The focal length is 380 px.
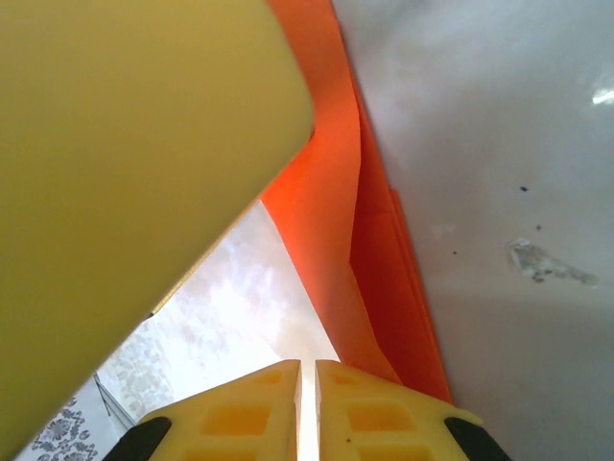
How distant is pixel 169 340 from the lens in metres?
0.222

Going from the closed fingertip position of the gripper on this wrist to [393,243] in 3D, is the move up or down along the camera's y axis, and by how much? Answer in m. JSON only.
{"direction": "up", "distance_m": 0.033}

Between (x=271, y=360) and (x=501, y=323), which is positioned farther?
(x=271, y=360)

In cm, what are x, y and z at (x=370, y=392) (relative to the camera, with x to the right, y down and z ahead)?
(1.2, 3.0, 7.2)

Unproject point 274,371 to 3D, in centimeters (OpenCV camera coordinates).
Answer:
(-0.7, 3.0, 8.2)

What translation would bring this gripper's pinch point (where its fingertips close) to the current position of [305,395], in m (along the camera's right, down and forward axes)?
(-0.001, 0.019, 0.033)

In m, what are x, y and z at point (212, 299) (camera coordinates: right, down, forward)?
(-0.040, 0.027, 0.158)

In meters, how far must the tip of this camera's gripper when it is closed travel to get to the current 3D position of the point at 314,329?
0.020

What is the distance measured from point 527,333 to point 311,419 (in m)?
0.086

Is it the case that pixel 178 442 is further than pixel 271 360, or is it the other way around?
pixel 271 360

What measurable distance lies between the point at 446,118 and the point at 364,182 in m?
0.021

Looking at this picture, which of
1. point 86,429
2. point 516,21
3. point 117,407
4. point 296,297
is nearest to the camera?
point 516,21

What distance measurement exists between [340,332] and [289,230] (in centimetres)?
3.0

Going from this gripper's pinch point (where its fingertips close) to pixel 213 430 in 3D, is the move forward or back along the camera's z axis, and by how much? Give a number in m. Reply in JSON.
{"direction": "back", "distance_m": 0.026}

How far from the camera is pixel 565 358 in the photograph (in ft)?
0.204

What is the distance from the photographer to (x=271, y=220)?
4.41 inches

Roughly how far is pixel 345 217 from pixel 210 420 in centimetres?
4.9

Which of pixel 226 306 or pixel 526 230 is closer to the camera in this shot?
pixel 526 230

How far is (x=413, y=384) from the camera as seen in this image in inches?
3.38

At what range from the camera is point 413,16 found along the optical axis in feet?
0.210

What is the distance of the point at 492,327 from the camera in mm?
70

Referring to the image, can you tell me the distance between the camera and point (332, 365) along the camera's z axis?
8.4cm

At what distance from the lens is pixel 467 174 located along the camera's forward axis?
65mm

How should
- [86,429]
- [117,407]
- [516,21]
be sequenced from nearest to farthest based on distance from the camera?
[516,21], [117,407], [86,429]

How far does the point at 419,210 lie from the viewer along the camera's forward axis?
0.074m
